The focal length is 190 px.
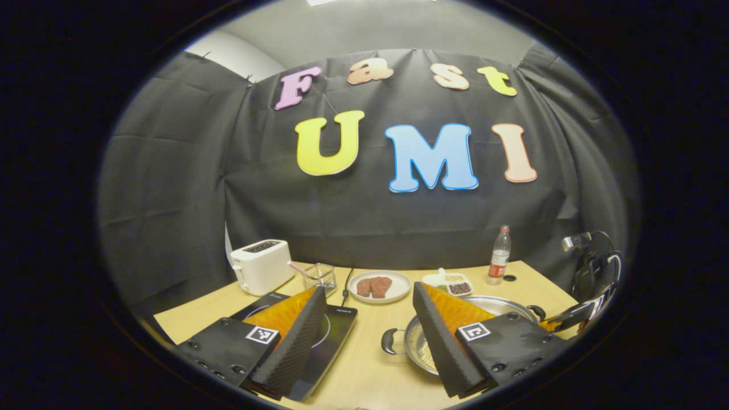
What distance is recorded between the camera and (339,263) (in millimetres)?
783

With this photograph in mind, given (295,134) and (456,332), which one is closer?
(456,332)

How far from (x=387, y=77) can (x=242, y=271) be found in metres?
1.178

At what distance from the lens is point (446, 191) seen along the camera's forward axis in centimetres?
66.1

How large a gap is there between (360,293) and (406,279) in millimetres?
179

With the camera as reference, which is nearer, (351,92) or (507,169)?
(507,169)

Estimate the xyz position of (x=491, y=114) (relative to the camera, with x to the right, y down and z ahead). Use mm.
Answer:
(609, -510, 594)

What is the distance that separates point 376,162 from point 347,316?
2.121ft

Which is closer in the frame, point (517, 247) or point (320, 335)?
point (320, 335)

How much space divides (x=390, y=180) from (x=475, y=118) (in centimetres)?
53.7

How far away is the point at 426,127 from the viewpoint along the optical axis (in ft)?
2.254

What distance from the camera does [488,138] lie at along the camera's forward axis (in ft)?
1.999

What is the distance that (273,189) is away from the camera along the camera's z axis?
33.60 inches

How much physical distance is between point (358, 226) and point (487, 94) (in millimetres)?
1015

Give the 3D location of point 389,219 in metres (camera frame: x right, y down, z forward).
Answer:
(0.103, 0.052, 0.725)

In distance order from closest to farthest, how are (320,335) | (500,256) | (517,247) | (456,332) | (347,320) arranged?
(456,332) < (320,335) < (347,320) < (500,256) < (517,247)

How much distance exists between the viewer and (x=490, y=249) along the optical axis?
608 mm

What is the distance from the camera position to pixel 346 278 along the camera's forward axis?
67.8 cm

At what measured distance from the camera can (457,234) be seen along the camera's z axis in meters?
0.649

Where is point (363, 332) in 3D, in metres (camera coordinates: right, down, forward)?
(-0.001, 0.359, 0.362)

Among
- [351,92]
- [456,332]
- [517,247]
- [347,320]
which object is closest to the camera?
[456,332]

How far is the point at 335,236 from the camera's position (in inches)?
30.90

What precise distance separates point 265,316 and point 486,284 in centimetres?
66.0
